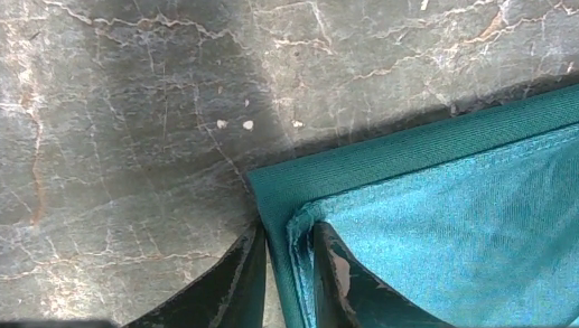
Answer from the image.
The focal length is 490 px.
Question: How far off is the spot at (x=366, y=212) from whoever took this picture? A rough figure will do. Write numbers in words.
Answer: One hundred fifty-four millimetres.

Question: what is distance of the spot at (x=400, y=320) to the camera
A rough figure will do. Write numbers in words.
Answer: Seventy-six millimetres.

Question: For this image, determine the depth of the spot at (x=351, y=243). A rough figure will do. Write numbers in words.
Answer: One hundred sixty millimetres.

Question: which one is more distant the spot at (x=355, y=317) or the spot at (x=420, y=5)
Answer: The spot at (x=420, y=5).

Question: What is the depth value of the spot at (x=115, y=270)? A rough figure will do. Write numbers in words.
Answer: One hundred forty-four millimetres.

